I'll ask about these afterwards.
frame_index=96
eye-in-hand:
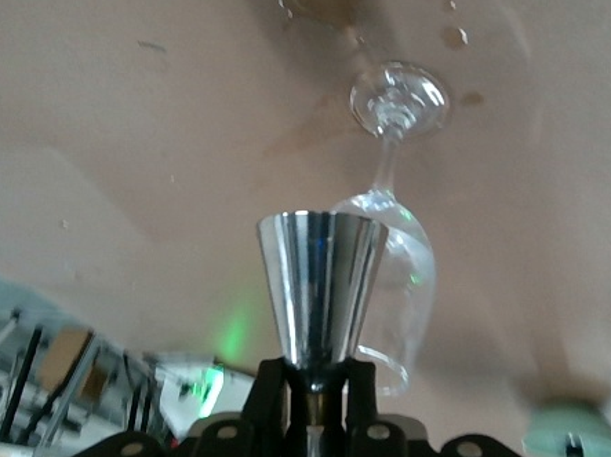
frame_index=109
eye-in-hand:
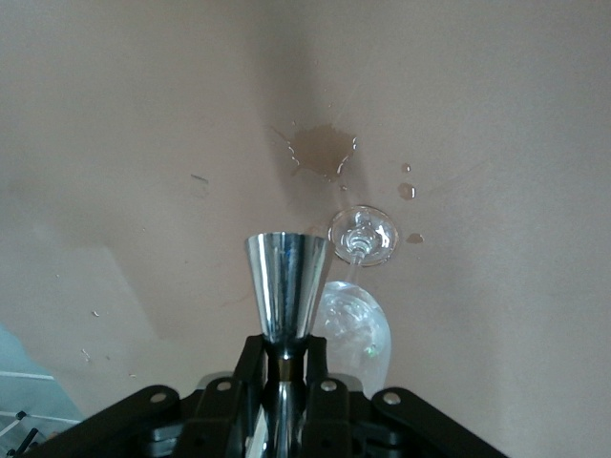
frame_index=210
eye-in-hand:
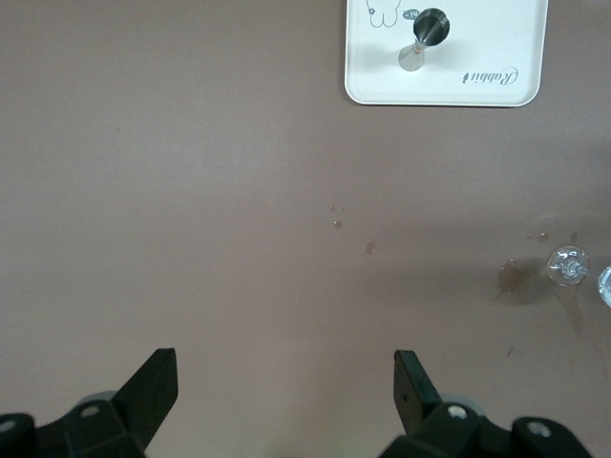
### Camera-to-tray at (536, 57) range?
58.2 centimetres.

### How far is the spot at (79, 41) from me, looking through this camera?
60.4 centimetres.

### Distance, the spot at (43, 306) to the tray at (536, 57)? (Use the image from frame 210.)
94.2 centimetres.

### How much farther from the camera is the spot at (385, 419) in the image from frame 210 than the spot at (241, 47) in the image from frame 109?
37.1 centimetres.

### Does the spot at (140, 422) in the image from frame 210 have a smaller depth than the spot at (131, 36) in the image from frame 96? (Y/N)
Y.

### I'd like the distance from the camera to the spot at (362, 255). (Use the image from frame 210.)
63.8 centimetres.

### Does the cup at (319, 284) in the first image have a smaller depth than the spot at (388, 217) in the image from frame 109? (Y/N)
Y.

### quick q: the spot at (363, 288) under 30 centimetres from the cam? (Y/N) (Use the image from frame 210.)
N.

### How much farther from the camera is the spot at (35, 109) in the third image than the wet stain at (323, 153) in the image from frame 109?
28.5 centimetres.

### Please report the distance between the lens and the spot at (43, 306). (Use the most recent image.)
66.9 centimetres.

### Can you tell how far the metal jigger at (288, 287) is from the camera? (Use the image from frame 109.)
15.1 centimetres.

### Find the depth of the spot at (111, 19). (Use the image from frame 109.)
32.3 centimetres.

